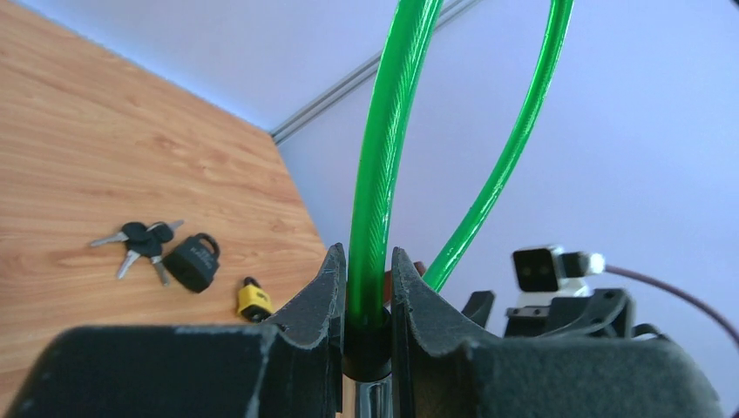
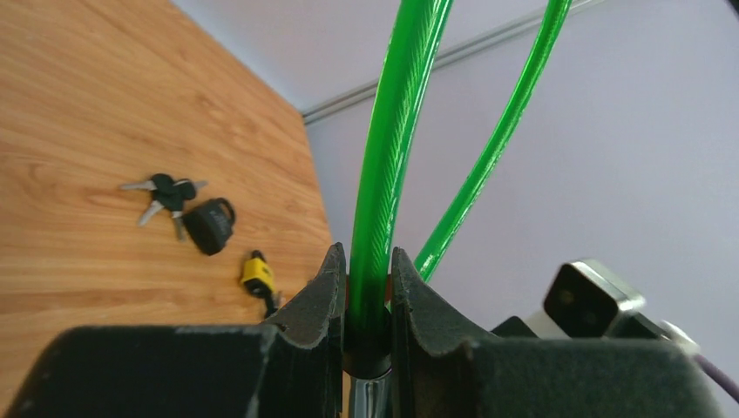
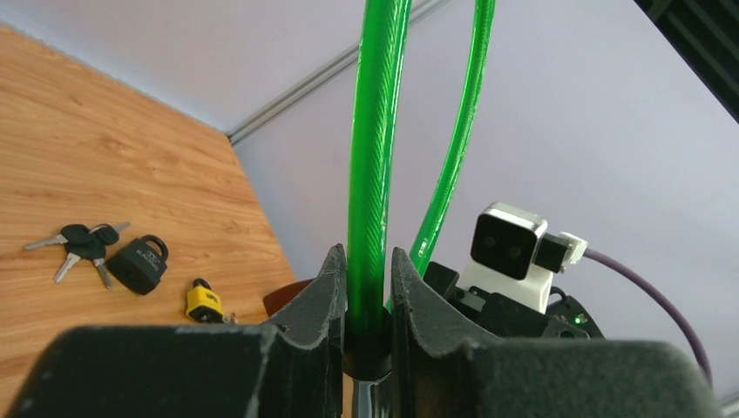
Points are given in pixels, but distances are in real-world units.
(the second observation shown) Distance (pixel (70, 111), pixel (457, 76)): 767 millimeters
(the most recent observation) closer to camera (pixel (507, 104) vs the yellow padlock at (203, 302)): The yellow padlock at (203, 302)
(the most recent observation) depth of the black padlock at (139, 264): 426 millimeters
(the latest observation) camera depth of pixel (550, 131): 803 millimeters
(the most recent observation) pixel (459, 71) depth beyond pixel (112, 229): 417 millimeters
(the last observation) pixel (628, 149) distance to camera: 763 millimeters
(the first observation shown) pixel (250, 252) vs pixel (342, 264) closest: Pixel (342, 264)
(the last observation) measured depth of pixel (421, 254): 159 millimeters
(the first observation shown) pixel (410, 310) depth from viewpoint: 86 millimeters
